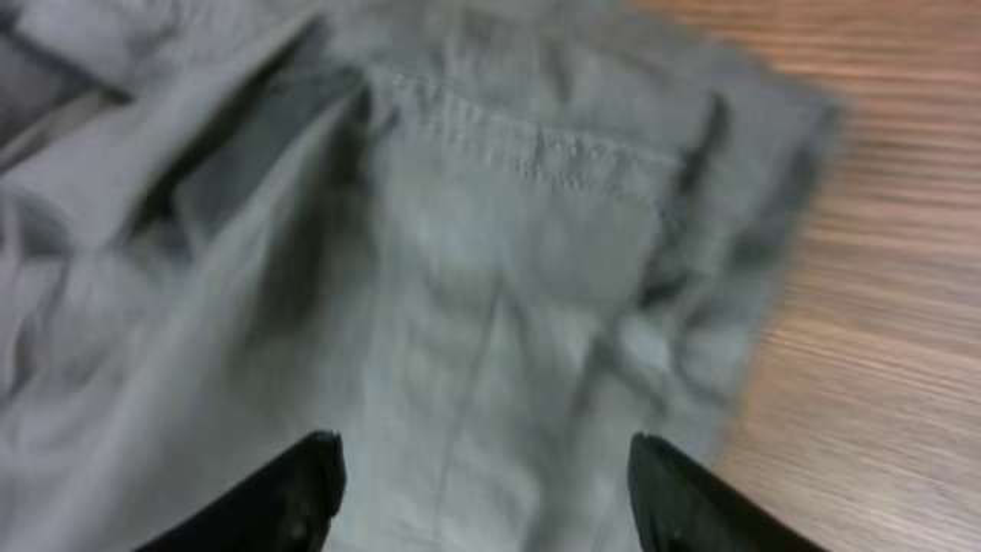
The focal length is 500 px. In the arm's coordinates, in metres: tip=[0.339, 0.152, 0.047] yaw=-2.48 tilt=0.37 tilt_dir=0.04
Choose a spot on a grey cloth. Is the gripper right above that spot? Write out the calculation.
Grey cloth: at (417, 239)
Going straight down, the gripper lands at: (541, 357)
Offset right in the image: about -0.040 m
Offset up in the image: about 0.031 m
Image right, in the arm's axes = (cos(yaw), sin(yaw)) = (cos(-2.48), sin(-2.48)) = (-0.789, -0.614)
Image up, in the arm's axes = (-sin(yaw), cos(yaw)) = (0.614, -0.789)
Move = offset right * image right + offset up * image up = -0.040 * (-0.789, -0.614) + 0.031 * (0.614, -0.789) = (0.051, 0.000) m
Target = tip + move = (0.339, 0.152) + (0.051, 0.000) = (0.390, 0.152) m
Length of the move = sqrt(0.051^2 + 0.000^2) = 0.051 m
Lined up (within 0.02 m)? 0.051 >= 0.02, so no
